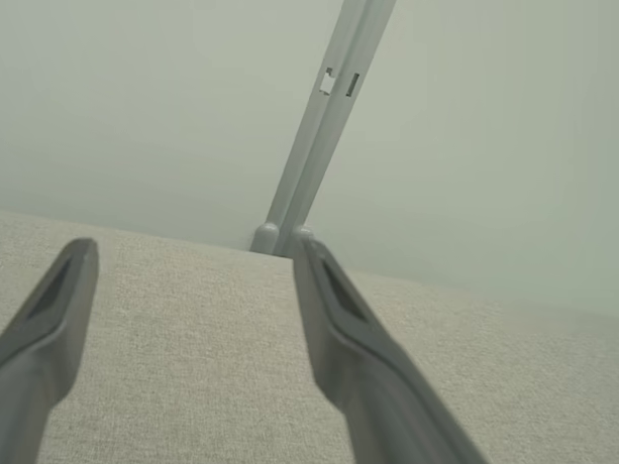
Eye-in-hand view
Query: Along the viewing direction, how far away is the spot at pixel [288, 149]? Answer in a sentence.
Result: Looking through the camera, the spot at pixel [288, 149] is about 728 mm away.
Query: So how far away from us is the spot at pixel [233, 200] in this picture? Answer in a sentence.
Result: The depth of the spot at pixel [233, 200] is 746 mm.
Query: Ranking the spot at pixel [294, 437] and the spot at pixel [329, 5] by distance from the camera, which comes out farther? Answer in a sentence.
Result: Of the spot at pixel [294, 437] and the spot at pixel [329, 5], the camera is farther from the spot at pixel [329, 5].
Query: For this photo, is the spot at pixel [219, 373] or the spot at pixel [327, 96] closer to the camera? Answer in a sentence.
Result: Looking at the spot at pixel [219, 373] and the spot at pixel [327, 96], the camera sits closer to the spot at pixel [219, 373].
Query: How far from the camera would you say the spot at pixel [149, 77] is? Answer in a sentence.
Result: The depth of the spot at pixel [149, 77] is 597 mm.
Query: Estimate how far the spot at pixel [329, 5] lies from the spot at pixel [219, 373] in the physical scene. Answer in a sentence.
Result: Taking depth into account, the spot at pixel [219, 373] and the spot at pixel [329, 5] are 495 mm apart.
